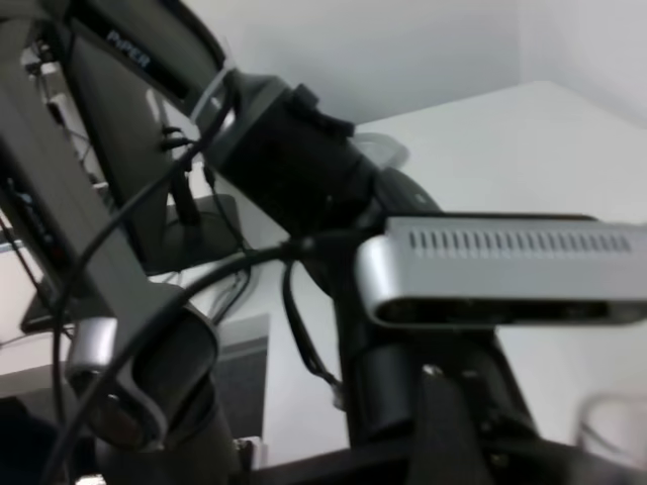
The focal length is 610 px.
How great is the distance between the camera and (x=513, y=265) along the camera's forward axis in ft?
0.555

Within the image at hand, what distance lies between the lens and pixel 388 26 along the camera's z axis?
1.275m

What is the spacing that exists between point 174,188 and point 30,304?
10.23 inches

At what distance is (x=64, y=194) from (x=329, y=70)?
1.037 metres

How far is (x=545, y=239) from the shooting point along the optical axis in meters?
0.172

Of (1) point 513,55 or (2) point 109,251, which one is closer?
(2) point 109,251

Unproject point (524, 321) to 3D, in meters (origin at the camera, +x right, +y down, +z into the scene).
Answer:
(0.061, 0.018, 0.178)

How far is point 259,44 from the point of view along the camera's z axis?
1.296 metres

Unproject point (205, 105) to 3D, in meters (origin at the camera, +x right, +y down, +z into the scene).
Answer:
(-0.052, -0.075, 0.300)

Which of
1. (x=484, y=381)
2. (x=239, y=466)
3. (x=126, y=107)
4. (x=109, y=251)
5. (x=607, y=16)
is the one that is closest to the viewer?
(x=484, y=381)

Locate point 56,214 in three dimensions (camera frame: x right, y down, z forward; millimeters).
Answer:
(-150, -27, 363)

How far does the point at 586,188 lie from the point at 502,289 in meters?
0.772

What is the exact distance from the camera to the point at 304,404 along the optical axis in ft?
1.973

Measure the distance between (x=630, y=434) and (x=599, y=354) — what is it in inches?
3.94

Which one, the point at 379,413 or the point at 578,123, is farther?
the point at 578,123

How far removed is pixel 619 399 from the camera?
0.536m

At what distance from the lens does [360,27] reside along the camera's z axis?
1.276 m

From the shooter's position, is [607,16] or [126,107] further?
[607,16]

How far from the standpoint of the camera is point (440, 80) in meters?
1.329

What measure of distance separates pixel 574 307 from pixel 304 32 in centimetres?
121.7

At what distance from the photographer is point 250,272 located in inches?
32.01

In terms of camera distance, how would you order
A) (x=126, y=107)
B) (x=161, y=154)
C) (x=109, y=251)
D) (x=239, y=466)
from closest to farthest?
(x=109, y=251) < (x=239, y=466) < (x=126, y=107) < (x=161, y=154)

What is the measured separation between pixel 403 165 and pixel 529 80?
18.88 inches
